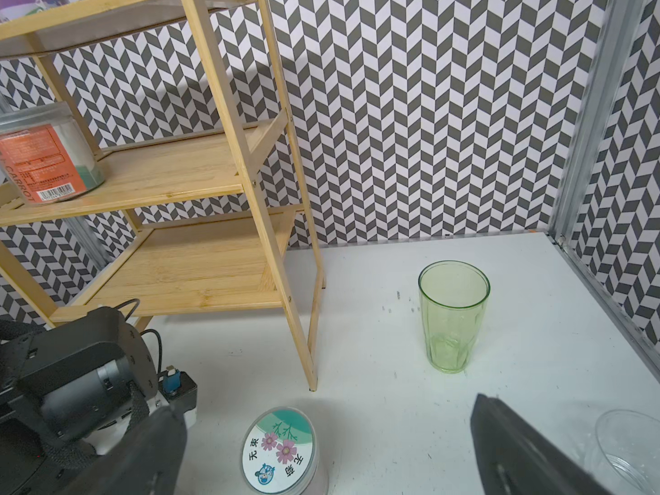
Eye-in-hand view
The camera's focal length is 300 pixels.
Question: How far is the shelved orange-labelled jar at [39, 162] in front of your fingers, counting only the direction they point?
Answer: about 24.8 cm

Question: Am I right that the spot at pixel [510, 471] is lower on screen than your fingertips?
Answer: yes

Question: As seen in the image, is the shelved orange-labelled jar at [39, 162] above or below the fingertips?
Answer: above

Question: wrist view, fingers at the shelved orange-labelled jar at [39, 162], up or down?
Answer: up

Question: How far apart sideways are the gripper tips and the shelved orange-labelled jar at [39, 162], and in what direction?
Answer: 28.2 cm to the left

